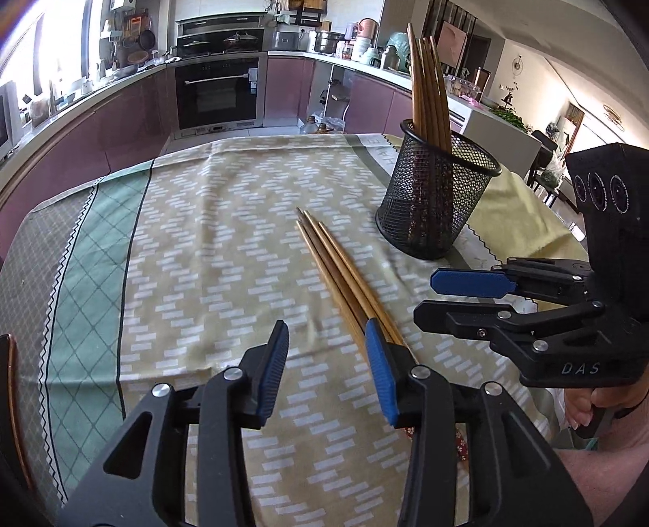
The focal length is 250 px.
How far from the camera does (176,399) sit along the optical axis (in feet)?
0.210

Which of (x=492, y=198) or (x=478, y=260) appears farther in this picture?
(x=492, y=198)

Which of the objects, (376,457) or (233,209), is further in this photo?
(233,209)

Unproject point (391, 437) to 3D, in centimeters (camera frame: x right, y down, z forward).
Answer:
(3.7, 9.9, 11.3)

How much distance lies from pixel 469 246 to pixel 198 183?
293mm

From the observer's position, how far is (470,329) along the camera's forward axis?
102 millimetres

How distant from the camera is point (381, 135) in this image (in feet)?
1.197

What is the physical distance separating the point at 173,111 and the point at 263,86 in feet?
2.810

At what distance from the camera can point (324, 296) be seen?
17.0 cm

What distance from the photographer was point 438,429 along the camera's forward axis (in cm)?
5.1

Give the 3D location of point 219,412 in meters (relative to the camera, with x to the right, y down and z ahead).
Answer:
(-0.031, 0.043, 0.058)

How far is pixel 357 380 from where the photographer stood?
135 mm

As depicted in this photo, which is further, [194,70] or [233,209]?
[194,70]

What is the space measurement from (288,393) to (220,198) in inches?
7.26

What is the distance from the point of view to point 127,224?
7.17 inches

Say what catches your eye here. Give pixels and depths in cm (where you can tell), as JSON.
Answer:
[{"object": "patterned tablecloth", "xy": [202, 243], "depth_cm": 18.2}, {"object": "oven", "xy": [218, 93], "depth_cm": 170.4}, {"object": "black mesh holder", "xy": [430, 203]}]

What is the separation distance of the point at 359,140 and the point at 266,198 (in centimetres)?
20.0

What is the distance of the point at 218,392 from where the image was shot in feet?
0.217
